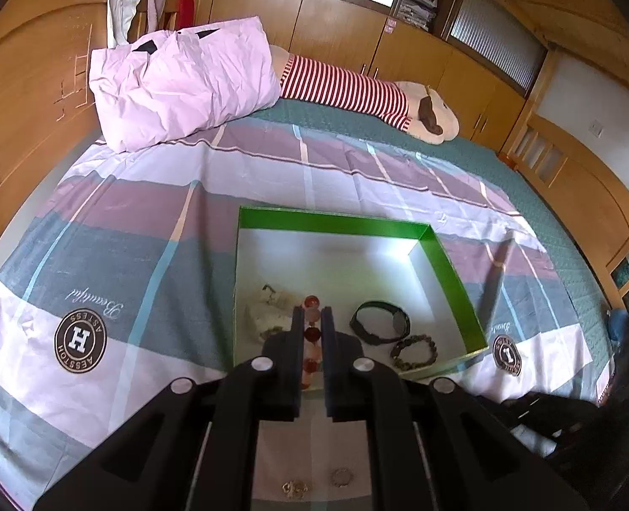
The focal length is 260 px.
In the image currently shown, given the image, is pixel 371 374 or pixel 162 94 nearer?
pixel 371 374

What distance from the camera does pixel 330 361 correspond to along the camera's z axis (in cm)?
8.8

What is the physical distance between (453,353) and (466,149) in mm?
1127

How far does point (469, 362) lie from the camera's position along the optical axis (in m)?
0.298

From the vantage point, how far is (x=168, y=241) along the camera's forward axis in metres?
0.312

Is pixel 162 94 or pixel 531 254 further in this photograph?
pixel 531 254

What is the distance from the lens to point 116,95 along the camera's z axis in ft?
1.166

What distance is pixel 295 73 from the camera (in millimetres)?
759

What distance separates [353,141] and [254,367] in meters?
0.692

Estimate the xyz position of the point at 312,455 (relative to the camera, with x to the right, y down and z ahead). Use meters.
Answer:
(-0.001, 0.192, 0.196)

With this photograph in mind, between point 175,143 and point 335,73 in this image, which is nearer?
point 175,143

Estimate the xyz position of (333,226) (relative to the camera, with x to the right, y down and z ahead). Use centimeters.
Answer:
(2.4, -3.8, 33.1)

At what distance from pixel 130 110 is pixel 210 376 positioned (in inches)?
20.63

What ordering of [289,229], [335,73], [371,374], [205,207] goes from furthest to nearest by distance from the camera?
[335,73] > [205,207] > [289,229] > [371,374]

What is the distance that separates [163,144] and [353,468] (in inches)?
25.15

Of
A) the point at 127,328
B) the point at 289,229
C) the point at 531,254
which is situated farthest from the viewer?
the point at 531,254

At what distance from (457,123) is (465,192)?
0.545 m

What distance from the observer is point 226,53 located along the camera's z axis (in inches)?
19.59

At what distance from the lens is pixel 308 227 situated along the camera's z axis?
0.325m

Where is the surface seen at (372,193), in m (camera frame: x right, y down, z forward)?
(0.118, -0.125, 0.511)

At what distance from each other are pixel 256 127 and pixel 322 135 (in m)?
0.175

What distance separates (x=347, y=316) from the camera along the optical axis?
1.022ft

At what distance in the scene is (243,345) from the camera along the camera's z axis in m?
0.254
